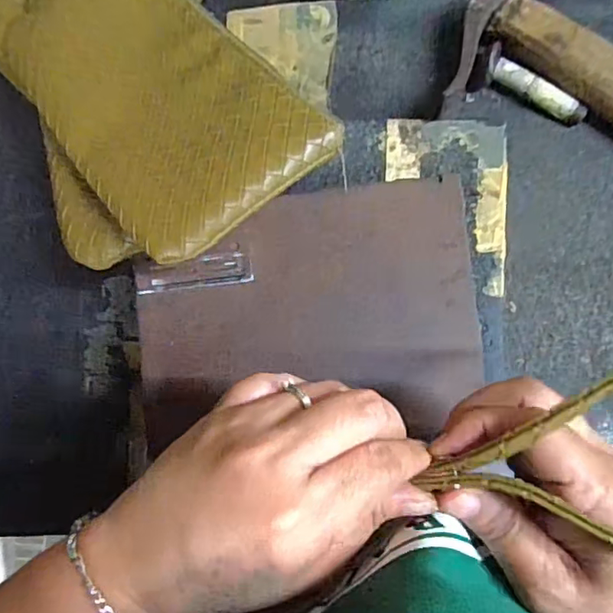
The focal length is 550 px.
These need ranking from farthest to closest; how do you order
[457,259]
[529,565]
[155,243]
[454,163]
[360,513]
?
[454,163] > [457,259] > [155,243] > [529,565] > [360,513]

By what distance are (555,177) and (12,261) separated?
36.3cm

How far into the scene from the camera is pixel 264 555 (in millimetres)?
150

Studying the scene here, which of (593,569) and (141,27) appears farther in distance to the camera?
(141,27)

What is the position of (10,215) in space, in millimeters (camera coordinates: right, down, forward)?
(-213, -62, 397)

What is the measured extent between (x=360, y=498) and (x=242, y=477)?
1.43 inches

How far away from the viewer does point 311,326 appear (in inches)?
11.42

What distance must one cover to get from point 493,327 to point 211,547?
0.207 metres

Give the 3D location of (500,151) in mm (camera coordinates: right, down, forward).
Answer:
(104, -81, 324)

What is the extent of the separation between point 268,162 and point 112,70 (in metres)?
0.123

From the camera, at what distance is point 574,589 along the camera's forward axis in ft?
0.581

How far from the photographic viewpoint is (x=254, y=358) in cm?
28.9

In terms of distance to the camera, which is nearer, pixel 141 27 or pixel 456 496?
pixel 456 496

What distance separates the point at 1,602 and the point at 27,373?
0.706 feet

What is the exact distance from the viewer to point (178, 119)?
0.302m

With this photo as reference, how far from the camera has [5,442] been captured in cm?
36.2

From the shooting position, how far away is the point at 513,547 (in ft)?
0.612

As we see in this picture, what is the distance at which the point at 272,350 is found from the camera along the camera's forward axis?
288 mm

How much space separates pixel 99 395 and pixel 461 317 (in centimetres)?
24.2

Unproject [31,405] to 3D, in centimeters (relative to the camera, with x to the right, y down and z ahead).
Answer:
(-19.3, 7.0, 36.7)

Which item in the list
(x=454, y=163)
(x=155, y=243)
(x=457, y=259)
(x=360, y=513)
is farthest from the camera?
(x=454, y=163)

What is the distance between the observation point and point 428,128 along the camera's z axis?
33.0 cm

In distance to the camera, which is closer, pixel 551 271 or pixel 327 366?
pixel 327 366
